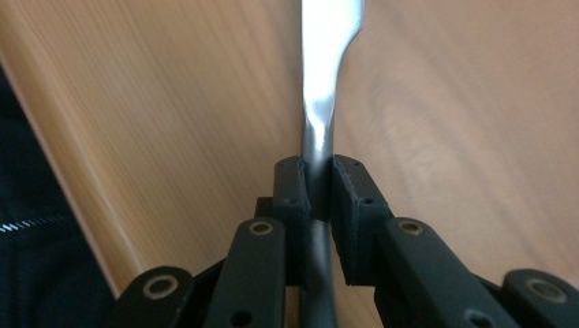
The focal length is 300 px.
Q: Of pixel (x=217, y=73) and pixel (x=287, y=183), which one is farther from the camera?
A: pixel (x=217, y=73)
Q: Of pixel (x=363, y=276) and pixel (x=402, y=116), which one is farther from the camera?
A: pixel (x=402, y=116)
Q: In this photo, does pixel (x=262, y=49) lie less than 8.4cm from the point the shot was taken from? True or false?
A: false
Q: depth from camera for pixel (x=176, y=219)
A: 13.8cm
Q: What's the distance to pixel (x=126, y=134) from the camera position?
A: 14.0cm
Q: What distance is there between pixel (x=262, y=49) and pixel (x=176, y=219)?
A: 8.6cm
